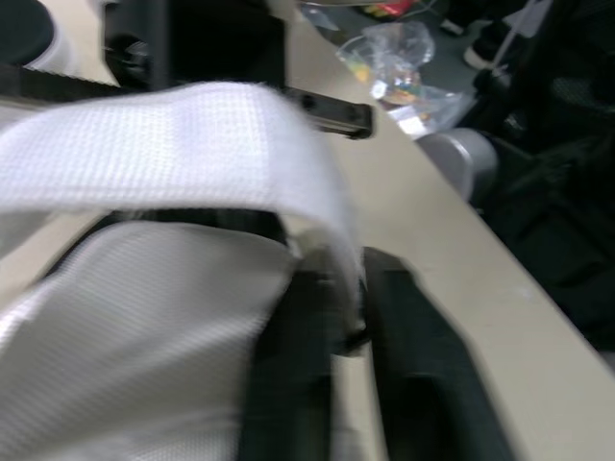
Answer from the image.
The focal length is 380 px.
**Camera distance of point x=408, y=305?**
around 3 inches

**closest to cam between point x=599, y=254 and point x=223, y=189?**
point x=223, y=189

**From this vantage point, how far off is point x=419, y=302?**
around 3 inches

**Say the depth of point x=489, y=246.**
around 9 inches

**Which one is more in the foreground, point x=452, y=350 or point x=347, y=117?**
point x=452, y=350

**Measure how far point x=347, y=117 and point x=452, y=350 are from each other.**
around 3 inches

